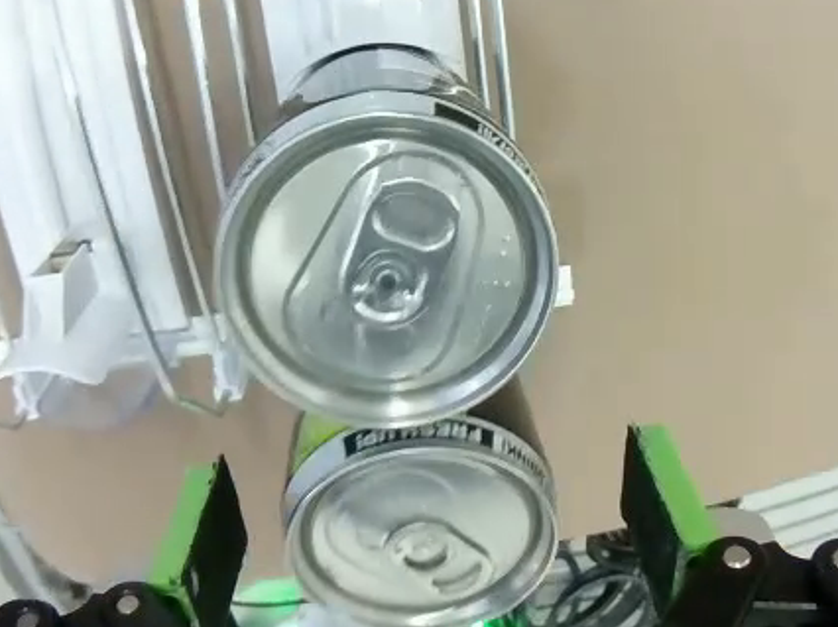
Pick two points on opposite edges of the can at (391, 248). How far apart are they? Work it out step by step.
Real size ≈ 5.5 cm
Endpoints: (251, 155), (533, 342)
Size in the image = √((533 − 251)² + (342 − 155)²) = 338 px
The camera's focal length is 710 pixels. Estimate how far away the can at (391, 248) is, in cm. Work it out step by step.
Depth = focal length × real size / size in the image = 710 × 5.5 / 338 = 11.6 cm
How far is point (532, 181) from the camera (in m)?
0.107
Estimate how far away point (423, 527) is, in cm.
13.2
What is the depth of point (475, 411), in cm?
13.3
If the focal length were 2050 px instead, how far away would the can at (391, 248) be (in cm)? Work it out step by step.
Depth = focal length × real size / size in the image = 2050 × 5.5 / 338 = 33.4 cm
